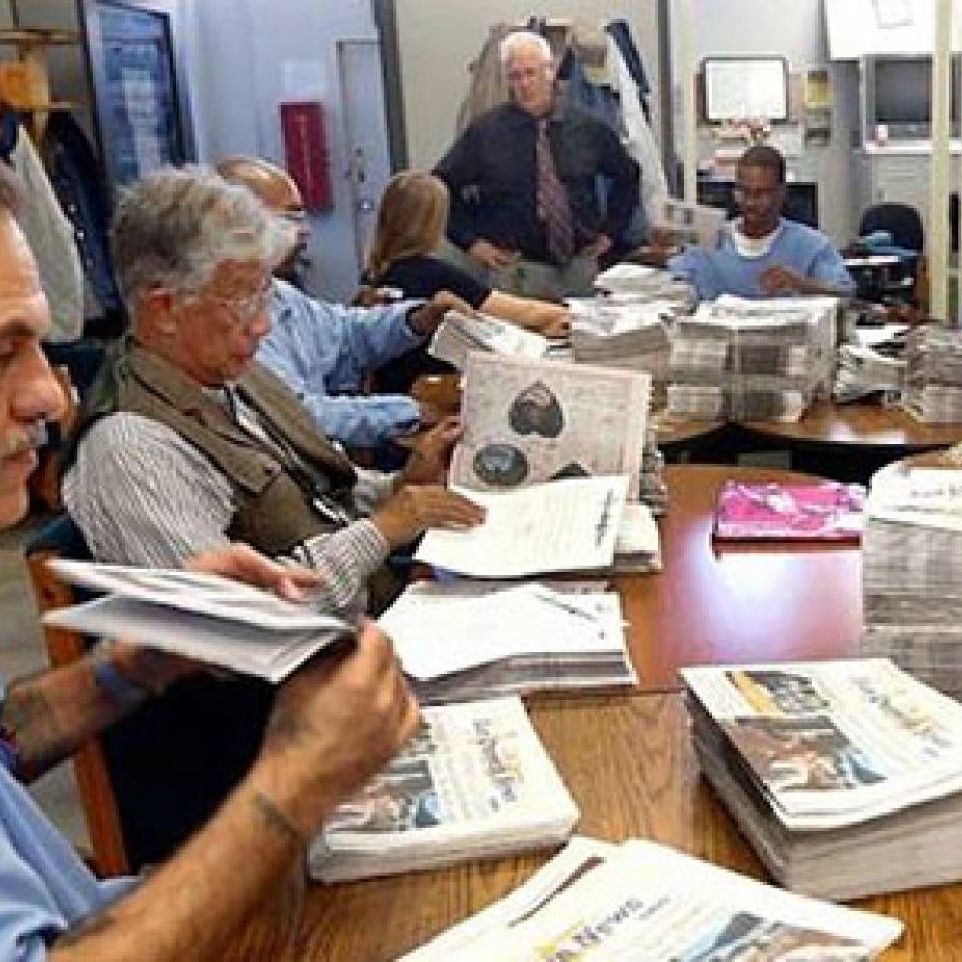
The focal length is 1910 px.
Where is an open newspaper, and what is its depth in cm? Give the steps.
Pixel: (199, 617)
Opposite edges: (50, 569), (346, 638)
Size in the image = sqrt((346 - 50)**2 + (638 - 569)**2) = 304 px
Real size ~ 26.2 cm
Distance = focal length * real size / size in the image = 1910 * 26.2 / 304 = 164.6 cm
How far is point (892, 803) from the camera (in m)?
1.77
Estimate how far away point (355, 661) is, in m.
1.71
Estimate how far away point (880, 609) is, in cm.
212.4
